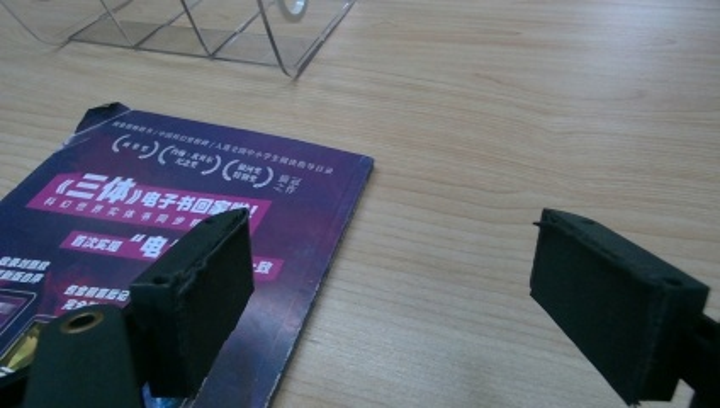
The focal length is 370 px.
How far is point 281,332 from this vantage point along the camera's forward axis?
5.64 inches

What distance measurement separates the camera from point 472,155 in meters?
0.198

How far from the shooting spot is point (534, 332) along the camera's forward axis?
0.460ft

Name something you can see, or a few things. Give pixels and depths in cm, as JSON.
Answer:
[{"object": "magazine", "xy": [172, 223], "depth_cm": 18.0}]

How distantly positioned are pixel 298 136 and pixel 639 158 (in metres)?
0.183

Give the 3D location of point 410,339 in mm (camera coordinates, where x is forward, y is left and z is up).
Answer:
(143, -20, -52)

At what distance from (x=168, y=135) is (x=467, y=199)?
0.175 meters

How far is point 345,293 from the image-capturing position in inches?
6.20

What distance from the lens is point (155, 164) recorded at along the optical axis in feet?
0.673

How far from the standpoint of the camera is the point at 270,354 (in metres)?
0.139

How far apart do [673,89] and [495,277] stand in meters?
0.171

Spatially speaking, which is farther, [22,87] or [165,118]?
[22,87]

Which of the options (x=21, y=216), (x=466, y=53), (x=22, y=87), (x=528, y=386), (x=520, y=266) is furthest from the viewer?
(x=22, y=87)

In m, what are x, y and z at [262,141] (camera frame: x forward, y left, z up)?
(0.208, 0.054, 0.036)

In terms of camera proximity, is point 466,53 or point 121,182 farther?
point 466,53

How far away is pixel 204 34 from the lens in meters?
0.313

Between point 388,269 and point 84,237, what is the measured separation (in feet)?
0.492

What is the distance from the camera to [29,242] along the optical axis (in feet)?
0.593
